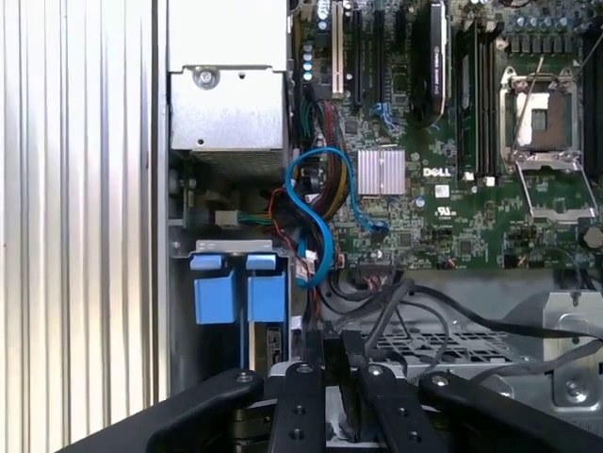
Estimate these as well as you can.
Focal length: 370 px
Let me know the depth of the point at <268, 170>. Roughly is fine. 27 centimeters.
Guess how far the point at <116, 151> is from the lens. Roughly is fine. 37 centimeters.
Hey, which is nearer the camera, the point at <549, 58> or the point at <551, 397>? The point at <551, 397>.
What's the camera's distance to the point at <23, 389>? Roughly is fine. 37 centimeters.
